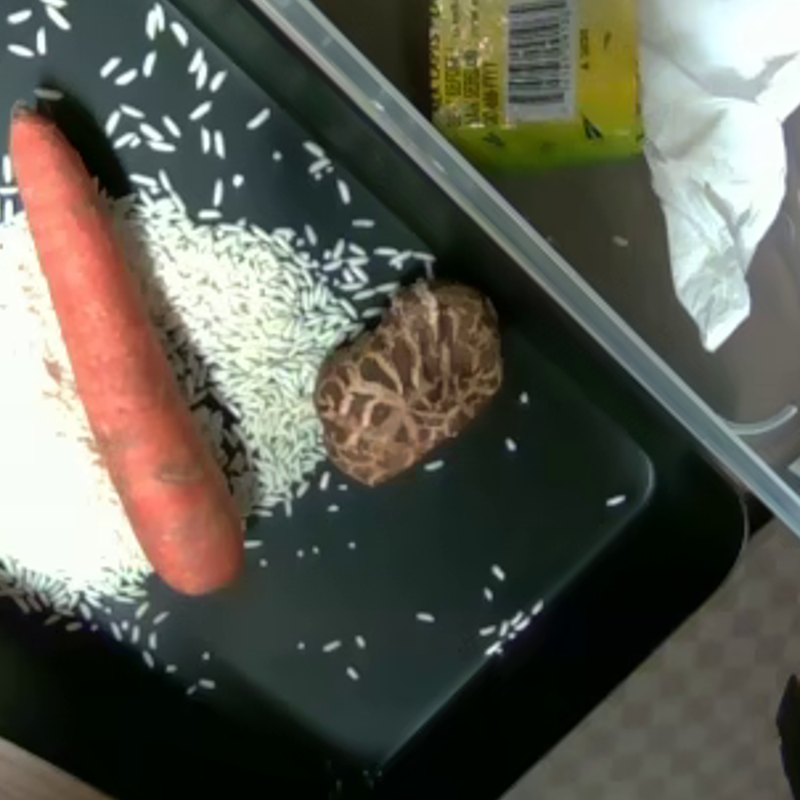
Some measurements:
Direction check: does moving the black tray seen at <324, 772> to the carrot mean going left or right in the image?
left
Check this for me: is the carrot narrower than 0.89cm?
no
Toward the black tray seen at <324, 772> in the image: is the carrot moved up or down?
down
